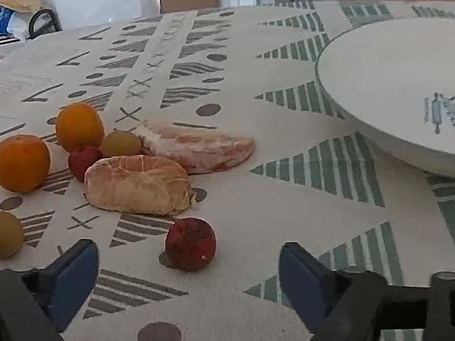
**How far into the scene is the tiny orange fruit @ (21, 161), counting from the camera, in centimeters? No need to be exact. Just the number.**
27

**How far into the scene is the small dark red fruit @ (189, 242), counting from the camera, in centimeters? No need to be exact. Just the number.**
20

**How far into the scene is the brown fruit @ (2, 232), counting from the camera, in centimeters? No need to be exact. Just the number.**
22

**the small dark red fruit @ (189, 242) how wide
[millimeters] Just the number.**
24

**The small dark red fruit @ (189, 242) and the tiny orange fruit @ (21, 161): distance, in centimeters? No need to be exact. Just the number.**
13

